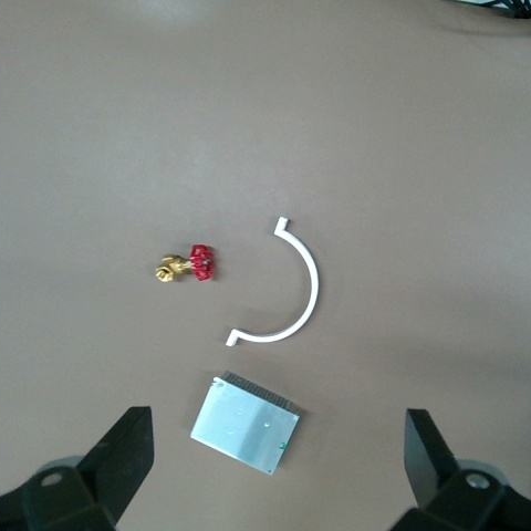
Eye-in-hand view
[INFO] measured depth of the grey metal box: 60 cm.
[INFO] the grey metal box width, estimated: 13 cm.
